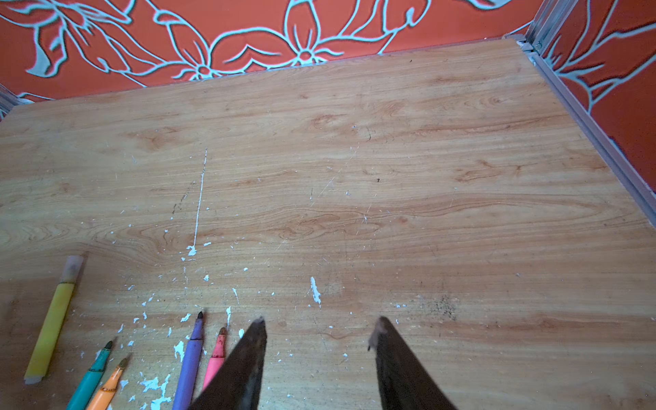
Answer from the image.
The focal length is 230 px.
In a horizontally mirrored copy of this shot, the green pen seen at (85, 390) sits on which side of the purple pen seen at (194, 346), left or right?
right
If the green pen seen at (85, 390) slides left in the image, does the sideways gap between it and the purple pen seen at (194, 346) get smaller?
no
